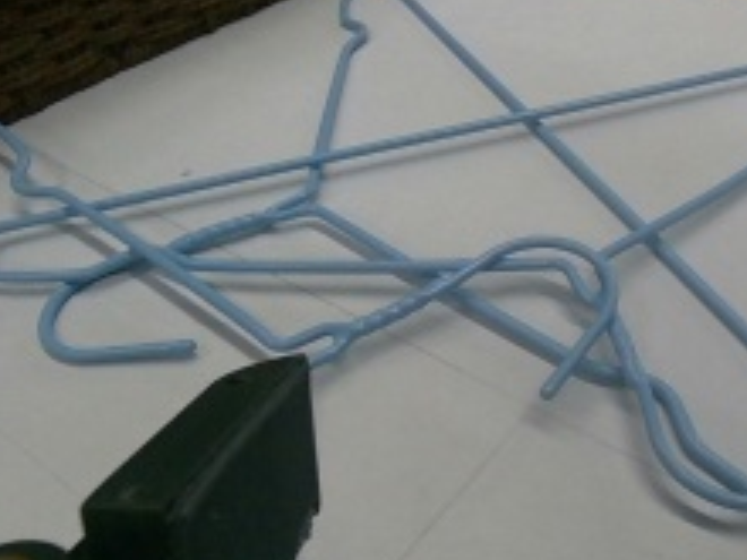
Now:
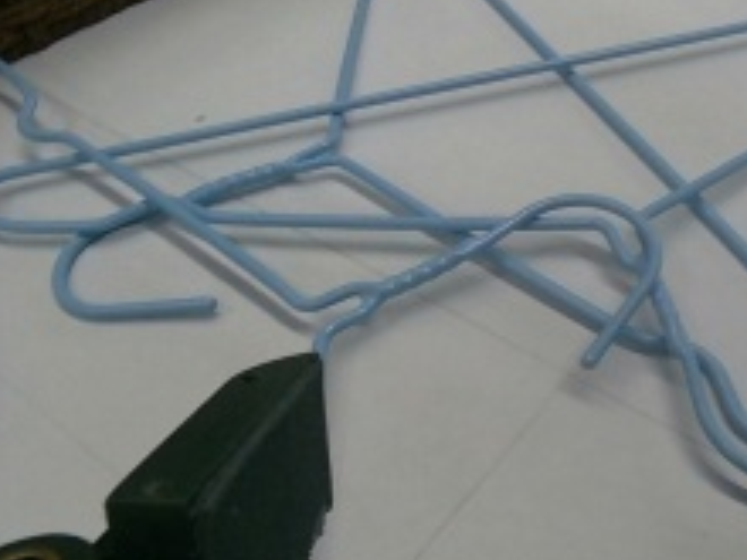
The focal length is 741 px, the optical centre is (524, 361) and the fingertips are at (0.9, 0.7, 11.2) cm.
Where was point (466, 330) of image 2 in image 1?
[434, 367]
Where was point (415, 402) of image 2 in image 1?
[383, 435]
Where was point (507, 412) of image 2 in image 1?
[471, 443]
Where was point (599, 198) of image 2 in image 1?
[560, 239]
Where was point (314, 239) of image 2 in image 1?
[290, 283]
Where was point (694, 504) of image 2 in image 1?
[648, 527]
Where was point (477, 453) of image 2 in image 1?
[441, 482]
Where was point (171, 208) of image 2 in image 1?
[154, 257]
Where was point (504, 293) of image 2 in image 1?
[470, 331]
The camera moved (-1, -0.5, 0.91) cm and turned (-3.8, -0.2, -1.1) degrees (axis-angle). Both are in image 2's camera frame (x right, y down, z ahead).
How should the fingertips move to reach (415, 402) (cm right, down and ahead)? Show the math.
Same point in image 1: (383, 435)
Lens distortion: small
With the camera's turn undone = (383, 435) rotated by (3.8, 0.2, 1.1) degrees = (385, 383)
Disparity in x = 385 - 415 = -30 px
Pixels from centre = 385 - 524 = -139 px
Depth = (focal length · move right - pixels from centre · move ahead) / disparity = (741 · (-1) - (-139) · 0.91) / (-30) = (-741 - (-126.49)) / (-30) = -614.51 / (-30) = 20.5 cm
Right of the camera = (x - centre x) · depth / focal length = (415 - 524) · 20.5 / 741 = -3.0 cm
Down from the camera = (y - centre y) · depth / focal length = (402 - 361) · 20.5 / 741 = 1.1 cm
Offset = (right, down, depth) - fingertips = (-3.0, 1.1, 20.5) - (0.9, 0.7, 11.2) = (-3.9, 0.4, 9.3) cm
Between the fingers? no
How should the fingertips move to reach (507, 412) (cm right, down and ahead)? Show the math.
Same point in image 1: (471, 443)
Lens distortion: small
With the camera's turn undone = (471, 443) rotated by (3.8, 0.2, 1.1) degrees = (473, 393)
Disparity in x = 473 - 507 = -34 px
Pixels from centre = 473 - 524 = -51 px
Depth = (focal length · move right - pixels from centre · move ahead) / disparity = (741 · (-1) - (-51) · 0.91) / (-34) = (-741 - (-46.41)) / (-34) = -694.59 / (-34) = 20.4 cm
Right of the camera = (x - centre x) · depth / focal length = (507 - 524) · 20.4 / 741 = -0.5 cm
Down from the camera = (y - centre y) · depth / focal length = (412 - 361) · 20.4 / 741 = 1.4 cm
Offset = (right, down, depth) - fingertips = (-0.5, 1.4, 20.4) - (0.9, 0.7, 11.2) = (-1.4, 0.7, 9.2) cm
Between the fingers? no
